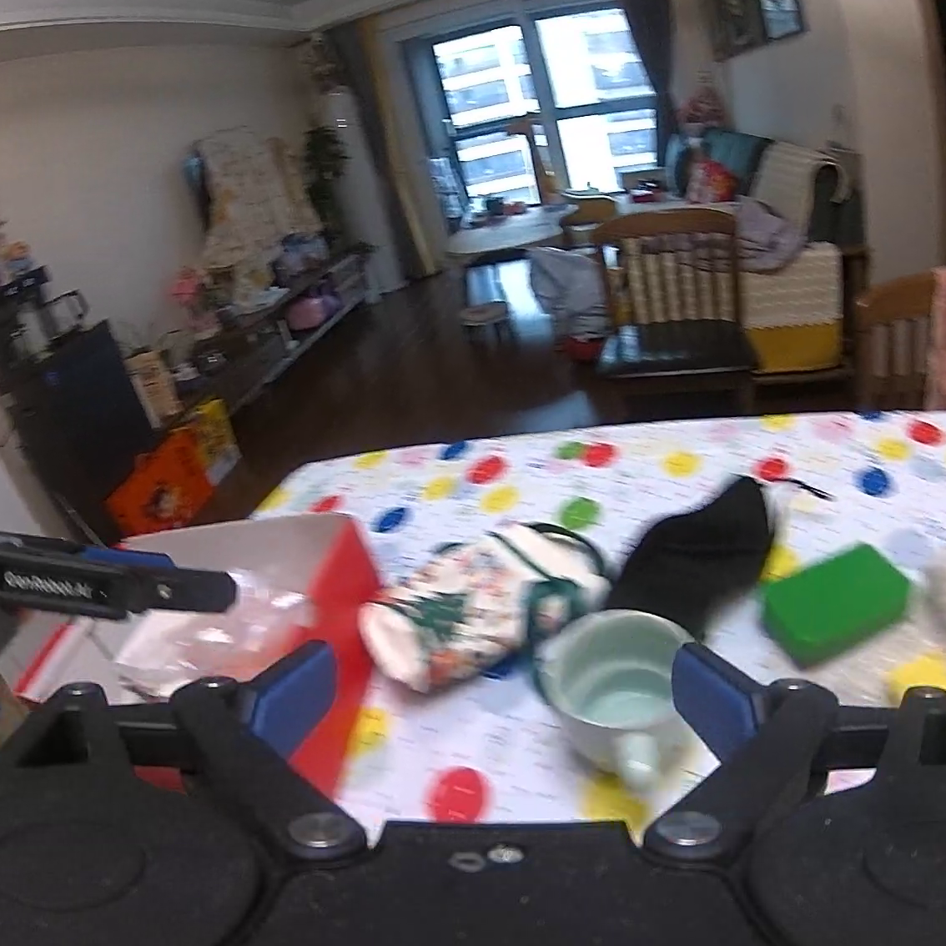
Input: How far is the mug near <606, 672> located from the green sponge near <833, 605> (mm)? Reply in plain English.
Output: distance from the mug near <606, 672> to the green sponge near <833, 605> is roughly 167 millimetres
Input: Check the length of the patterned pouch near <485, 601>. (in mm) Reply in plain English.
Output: End to end, the patterned pouch near <485, 601> spans about 208 millimetres.
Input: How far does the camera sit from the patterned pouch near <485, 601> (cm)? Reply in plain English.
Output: The patterned pouch near <485, 601> has a depth from the camera of 51.2 centimetres.
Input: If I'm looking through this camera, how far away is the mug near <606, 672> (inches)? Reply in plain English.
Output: Seen from the camera, the mug near <606, 672> lies at a depth of 15.4 inches.
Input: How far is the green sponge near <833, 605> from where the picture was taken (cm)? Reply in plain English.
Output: The depth of the green sponge near <833, 605> is 38.5 centimetres.
